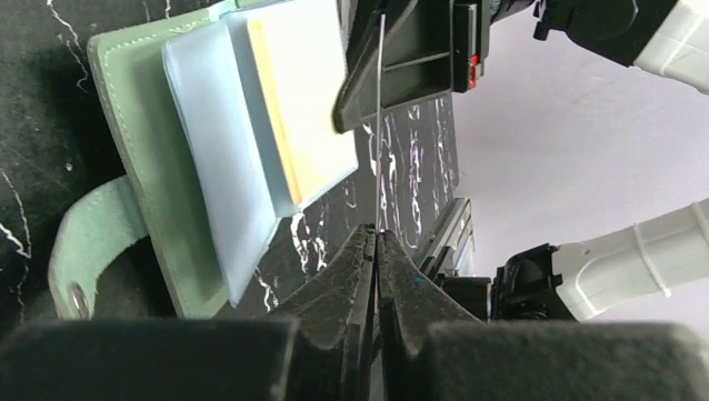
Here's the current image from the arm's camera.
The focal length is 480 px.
As seen in the photo, which lies farther from the camera: the surface at (x=621, y=210) or the surface at (x=141, y=308)? -> the surface at (x=621, y=210)
Depth of the surface at (x=468, y=170) from the viewer? A rough figure will do. -> 31 inches
Quick check: how far is the surface at (x=229, y=56) from the surface at (x=621, y=210)? A rough figure will do. -> 28 inches
Hey, which is nearer the camera, the surface at (x=229, y=56) or the surface at (x=396, y=287)? -> the surface at (x=396, y=287)
Tell me the distance from the camera to the surface at (x=118, y=6). A rough figure will do. -> 6 inches
